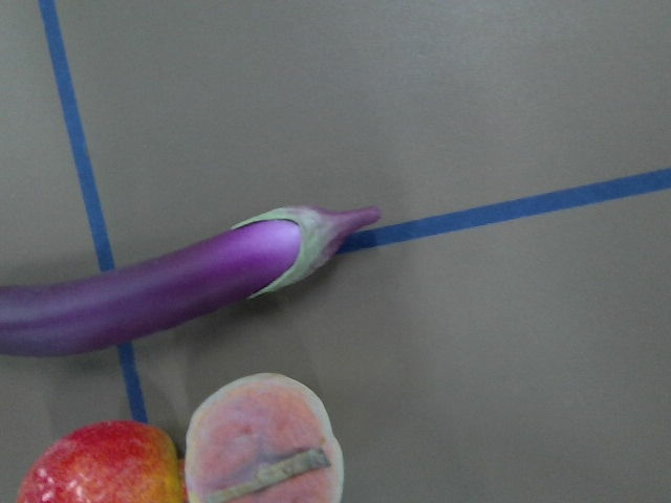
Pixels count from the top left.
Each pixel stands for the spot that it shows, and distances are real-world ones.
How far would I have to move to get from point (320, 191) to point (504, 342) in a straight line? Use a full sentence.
Between point (320, 191) and point (504, 342), the distance is 12.8 cm.
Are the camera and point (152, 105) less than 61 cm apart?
yes
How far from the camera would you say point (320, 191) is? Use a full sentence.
Seen from the camera, point (320, 191) lies at a depth of 26.8 cm.
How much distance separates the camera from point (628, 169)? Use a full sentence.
Point (628, 169) sits 24.5 cm from the camera.
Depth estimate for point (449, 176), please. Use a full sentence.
Seen from the camera, point (449, 176) lies at a depth of 25.8 cm.
